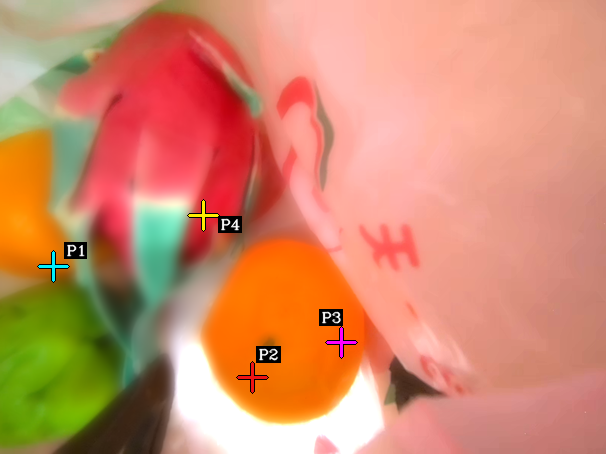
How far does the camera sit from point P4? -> 102 millimeters from the camera.
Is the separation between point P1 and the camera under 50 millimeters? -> no
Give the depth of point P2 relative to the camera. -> 103 millimeters, roughly.
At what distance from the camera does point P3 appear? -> Close to 107 millimeters.
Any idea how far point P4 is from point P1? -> roughly 83 millimeters
